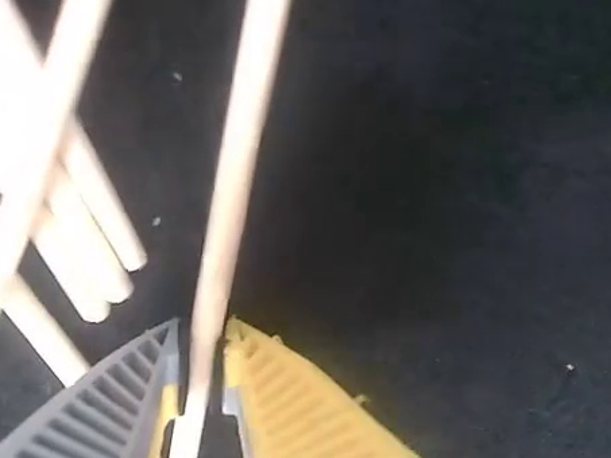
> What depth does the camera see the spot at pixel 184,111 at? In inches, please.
4 inches
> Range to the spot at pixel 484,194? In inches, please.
5 inches
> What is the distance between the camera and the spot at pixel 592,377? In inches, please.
5 inches
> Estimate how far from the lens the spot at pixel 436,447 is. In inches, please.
6 inches
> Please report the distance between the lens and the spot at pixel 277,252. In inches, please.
5 inches
